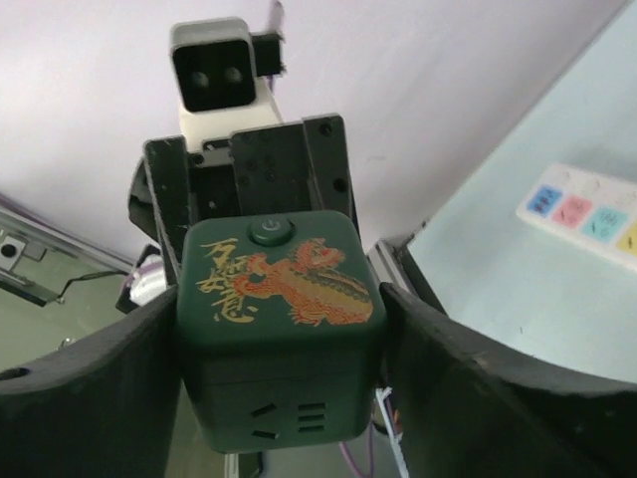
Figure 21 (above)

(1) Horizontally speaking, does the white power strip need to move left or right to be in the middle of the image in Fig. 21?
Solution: Left
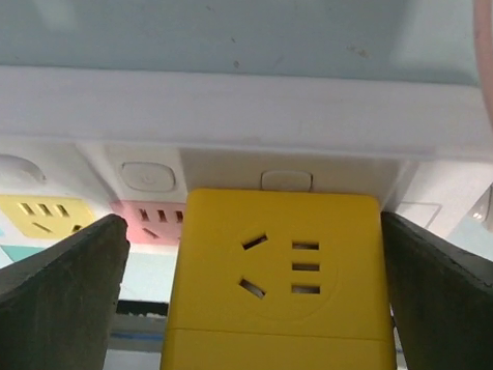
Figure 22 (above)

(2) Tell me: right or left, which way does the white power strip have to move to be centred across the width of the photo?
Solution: Right
